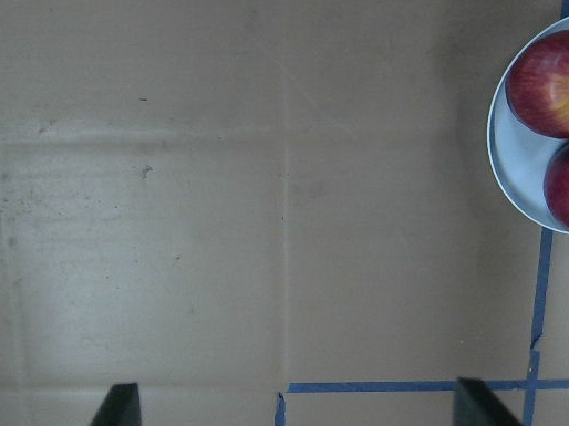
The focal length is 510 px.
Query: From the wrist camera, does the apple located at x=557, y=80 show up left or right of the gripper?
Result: Right
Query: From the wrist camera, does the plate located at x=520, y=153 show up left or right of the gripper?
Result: Right
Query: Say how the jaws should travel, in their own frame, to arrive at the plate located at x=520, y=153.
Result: Right: 210 millimetres, up: 77 millimetres and forward: 285 millimetres
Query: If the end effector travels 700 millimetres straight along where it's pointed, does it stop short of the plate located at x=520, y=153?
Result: No
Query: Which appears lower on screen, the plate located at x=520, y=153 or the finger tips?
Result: The finger tips
